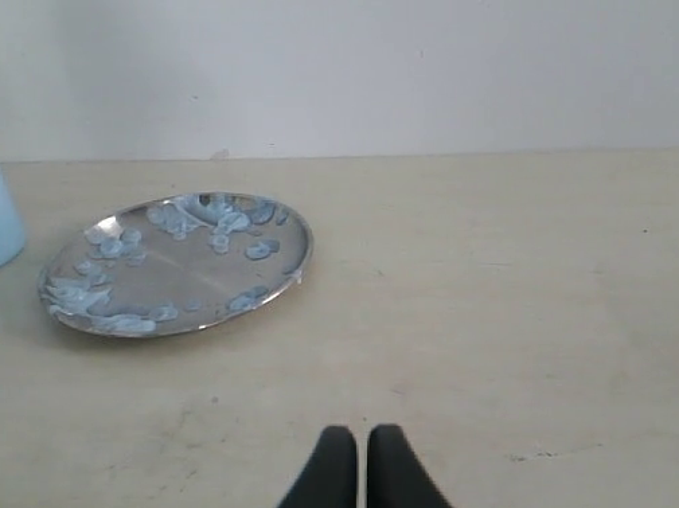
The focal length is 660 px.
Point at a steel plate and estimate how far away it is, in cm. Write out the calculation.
Position in the image: (178, 264)
Edges: (40, 292), (312, 238)
Size in the image = sqrt((312 - 40)**2 + (292 - 238)**2) = 277 px
Actual size ~ 19.6 cm
Distance from the camera = focal length * actual size / size in the image = 660 * 19.6 / 277 = 46.7 cm
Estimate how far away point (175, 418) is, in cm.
37.7
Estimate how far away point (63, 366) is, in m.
0.42
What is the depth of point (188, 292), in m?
0.48
